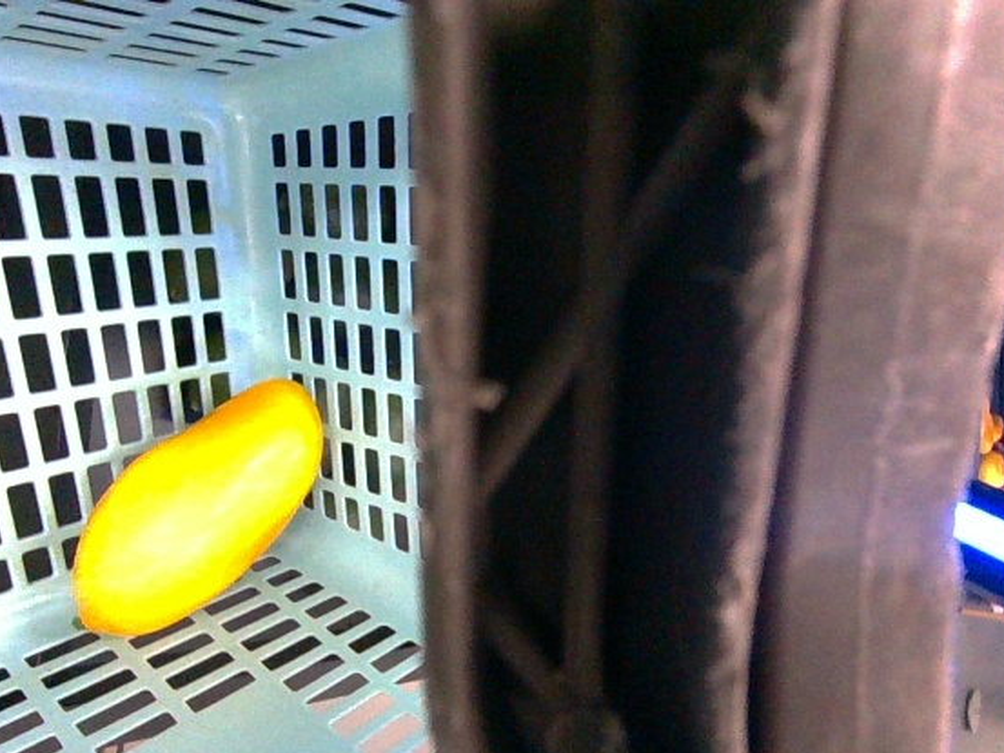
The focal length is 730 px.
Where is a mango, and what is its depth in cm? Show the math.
Pixel: (196, 510)
Endpoints: (148, 450), (246, 570)
Size in pixels = sqrt((246 - 148)**2 + (570 - 450)**2) = 155 px
True size ~ 6.1 cm
Depth = focal length * true size / size in pixels = 730 * 6.1 / 155 = 28.7 cm
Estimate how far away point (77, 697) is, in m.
0.26
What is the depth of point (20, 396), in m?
0.26
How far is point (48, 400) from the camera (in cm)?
26.6
